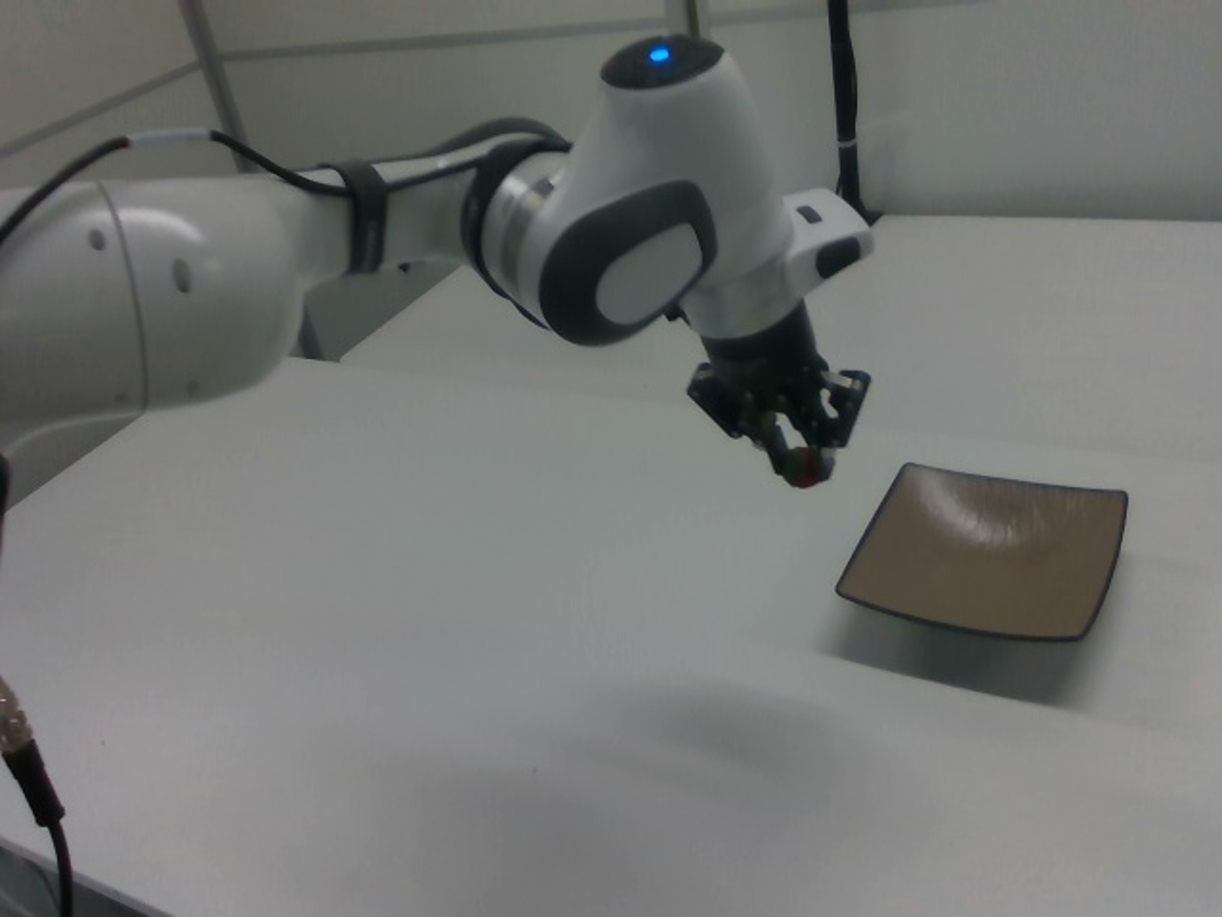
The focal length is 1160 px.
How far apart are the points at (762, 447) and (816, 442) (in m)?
0.054
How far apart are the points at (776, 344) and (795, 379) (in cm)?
5.0
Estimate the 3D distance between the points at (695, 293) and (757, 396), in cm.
12.9
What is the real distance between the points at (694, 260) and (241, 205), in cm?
25.0
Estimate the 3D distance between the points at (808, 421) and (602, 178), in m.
0.273
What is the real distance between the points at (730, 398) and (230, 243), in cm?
43.4
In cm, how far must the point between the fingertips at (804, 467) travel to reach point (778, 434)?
3.6
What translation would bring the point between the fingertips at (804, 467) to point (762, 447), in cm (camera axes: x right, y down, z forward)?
-3.4, -1.5, -1.0
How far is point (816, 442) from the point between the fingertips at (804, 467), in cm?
5.5
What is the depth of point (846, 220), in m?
0.739
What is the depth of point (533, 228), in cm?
64.8
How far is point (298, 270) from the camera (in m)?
0.574
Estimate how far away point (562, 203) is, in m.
0.641
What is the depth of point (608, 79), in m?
0.653
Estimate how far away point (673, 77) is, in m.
0.629
